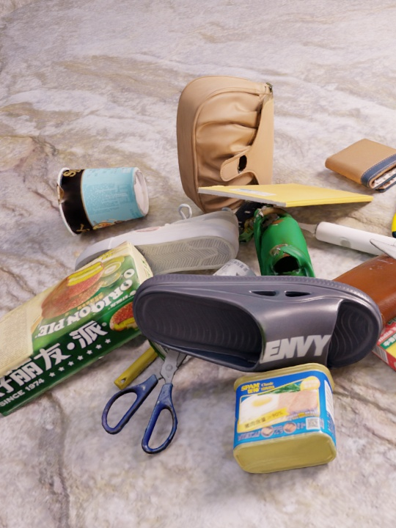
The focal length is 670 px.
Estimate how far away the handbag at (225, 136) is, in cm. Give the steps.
Edges: (219, 76), (219, 210)
Physical size across the view ≈ 19.5 cm
Apparent size = 210 - 76 = 134 px
Depth = focal length · physical size / apparent size = 670 · 19.5 / 134 = 97.5 cm
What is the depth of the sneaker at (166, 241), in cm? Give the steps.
Edges: (76, 258), (239, 246)
Physical size across the view ≈ 22.5 cm
Apparent size = √((239 - 76)² + (258 - 246)²) = 163 px
Depth = focal length · physical size / apparent size = 670 · 22.5 / 163 = 92.5 cm
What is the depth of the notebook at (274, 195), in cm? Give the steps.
Edges: (198, 189), (372, 199)
Physical size across the view ≈ 23.5 cm
Apparent size = √((372 - 198)² + (199 - 189)²) = 174 px
Depth = focal length · physical size / apparent size = 670 · 23.5 / 174 = 90.5 cm
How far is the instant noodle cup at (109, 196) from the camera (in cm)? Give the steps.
Edges: (57, 200), (148, 200)
Physical size across the view ≈ 14.5 cm
Apparent size = 148 - 57 = 91 px
Depth = focal length · physical size / apparent size = 670 · 14.5 / 91 = 106.8 cm
